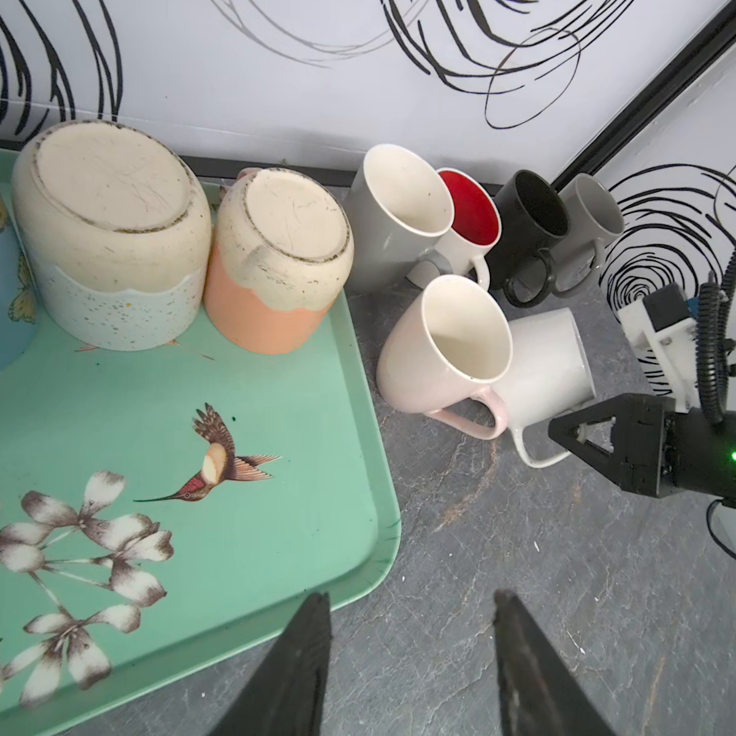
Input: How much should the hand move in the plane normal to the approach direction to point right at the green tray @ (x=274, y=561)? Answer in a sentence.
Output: The sideways and vertical offset from the gripper's axis to the green tray @ (x=274, y=561) is 3.5 inches to the left and 5.3 inches down.
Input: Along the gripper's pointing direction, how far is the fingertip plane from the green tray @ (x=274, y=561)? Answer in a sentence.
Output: The approach depth from the fingertips to the green tray @ (x=274, y=561) is about 4.8 inches.
